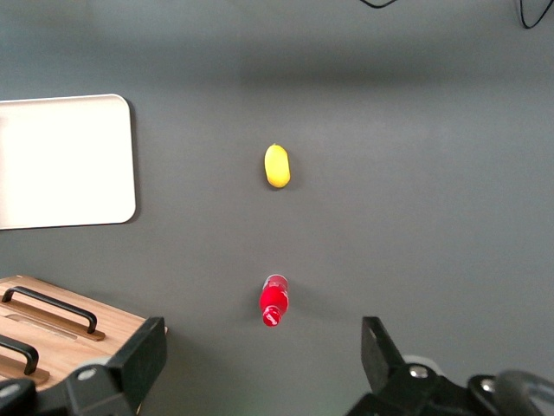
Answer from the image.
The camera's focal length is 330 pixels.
Along where the gripper points, the separation between its tips and the bottle located at (273, 298) is 383 millimeters.
